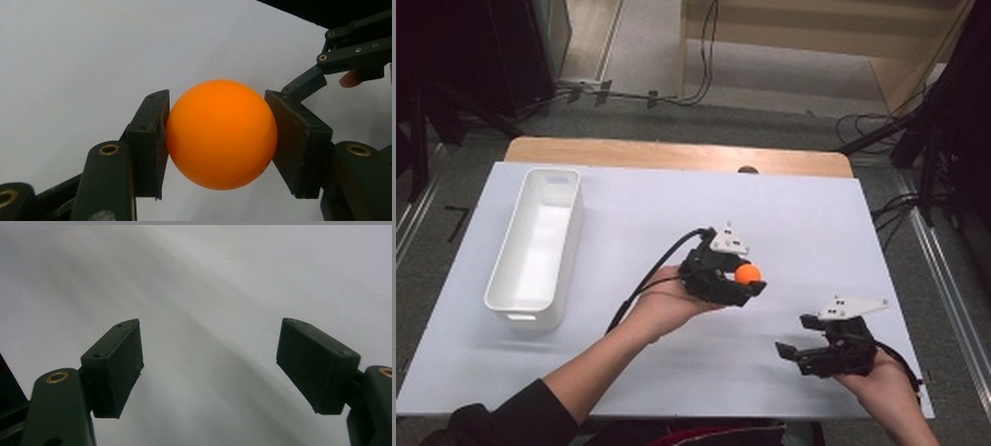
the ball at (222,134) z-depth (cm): 8.1
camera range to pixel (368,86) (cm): 28.4
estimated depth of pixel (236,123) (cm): 8.2
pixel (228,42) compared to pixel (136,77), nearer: pixel (136,77)
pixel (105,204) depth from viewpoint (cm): 5.2
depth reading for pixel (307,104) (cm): 25.6
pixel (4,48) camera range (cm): 24.3
